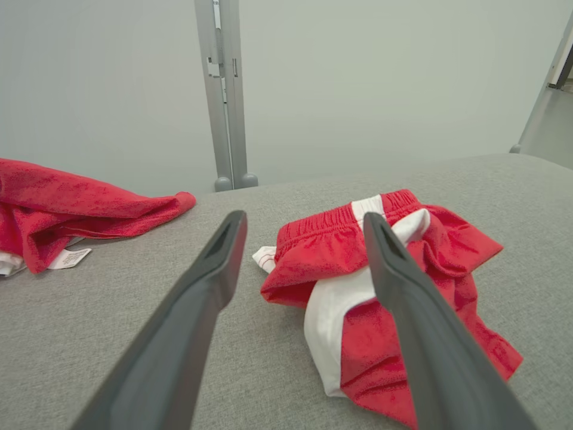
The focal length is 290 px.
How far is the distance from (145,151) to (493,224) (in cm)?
63.8

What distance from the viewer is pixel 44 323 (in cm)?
22.8

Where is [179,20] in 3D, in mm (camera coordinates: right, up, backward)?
(-194, 356, -519)

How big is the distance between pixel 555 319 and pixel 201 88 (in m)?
0.643

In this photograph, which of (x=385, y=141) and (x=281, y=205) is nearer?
(x=281, y=205)

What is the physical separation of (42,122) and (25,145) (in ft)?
0.194

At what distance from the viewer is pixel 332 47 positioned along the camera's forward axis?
2.029 feet

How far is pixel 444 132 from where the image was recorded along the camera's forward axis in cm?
83.8

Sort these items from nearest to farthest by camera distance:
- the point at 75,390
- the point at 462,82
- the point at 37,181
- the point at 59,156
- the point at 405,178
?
the point at 75,390 → the point at 37,181 → the point at 405,178 → the point at 59,156 → the point at 462,82

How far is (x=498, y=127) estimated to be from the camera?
2.915 ft

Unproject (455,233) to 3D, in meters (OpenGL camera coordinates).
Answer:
(0.112, -0.012, -0.188)

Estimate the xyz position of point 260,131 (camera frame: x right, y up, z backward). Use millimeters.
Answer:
(-59, 196, -678)

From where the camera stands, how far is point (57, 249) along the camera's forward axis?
28.6 cm

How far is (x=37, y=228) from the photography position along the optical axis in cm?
26.5

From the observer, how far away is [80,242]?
31.2 centimetres

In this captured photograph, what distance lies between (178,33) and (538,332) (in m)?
0.667

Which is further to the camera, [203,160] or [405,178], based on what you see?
[203,160]

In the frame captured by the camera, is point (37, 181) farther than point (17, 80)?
No

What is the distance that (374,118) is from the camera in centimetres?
74.2

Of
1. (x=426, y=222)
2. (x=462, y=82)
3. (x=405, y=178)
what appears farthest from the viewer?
(x=462, y=82)

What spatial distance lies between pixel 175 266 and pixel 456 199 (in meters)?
0.363

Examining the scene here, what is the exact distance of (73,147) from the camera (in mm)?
581

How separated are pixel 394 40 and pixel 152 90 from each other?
1.792ft
